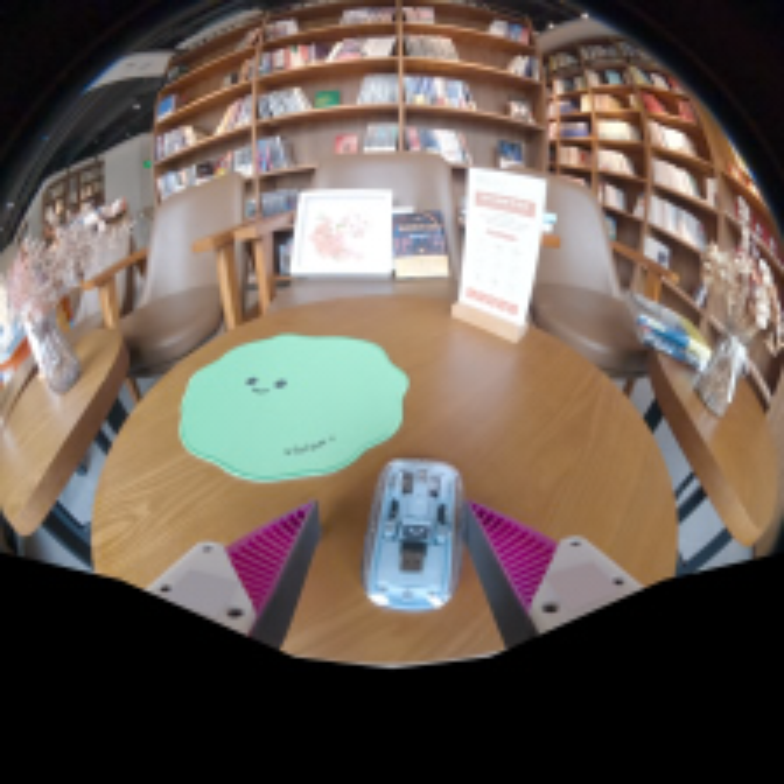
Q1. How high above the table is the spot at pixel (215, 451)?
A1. approx. 0.0 cm

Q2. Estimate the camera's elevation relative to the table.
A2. approx. 20.1 cm

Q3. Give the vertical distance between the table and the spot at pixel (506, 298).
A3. approx. 5.0 cm

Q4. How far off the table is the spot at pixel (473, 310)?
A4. approx. 1.7 cm

